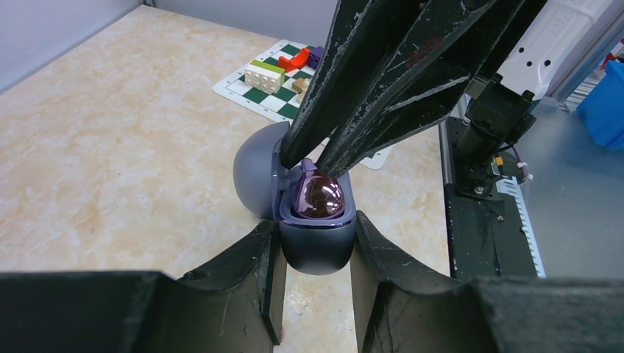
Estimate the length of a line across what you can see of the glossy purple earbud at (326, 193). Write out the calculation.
Actual span ≈ 1.6 cm
Endpoints: (297, 186), (343, 197)
Span in pixels = √((343 − 297)² + (197 − 186)²) = 47 px
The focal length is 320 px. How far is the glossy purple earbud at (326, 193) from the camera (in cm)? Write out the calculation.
Depth = focal length × actual span / span in pixels = 320 × 1.6 / 47 = 10.9 cm
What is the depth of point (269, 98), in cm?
58.1
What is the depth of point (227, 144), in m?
0.494
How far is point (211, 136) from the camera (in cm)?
50.0
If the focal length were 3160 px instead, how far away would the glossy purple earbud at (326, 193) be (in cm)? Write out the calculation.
Depth = focal length × actual span / span in pixels = 3160 × 1.6 / 47 = 107.6 cm
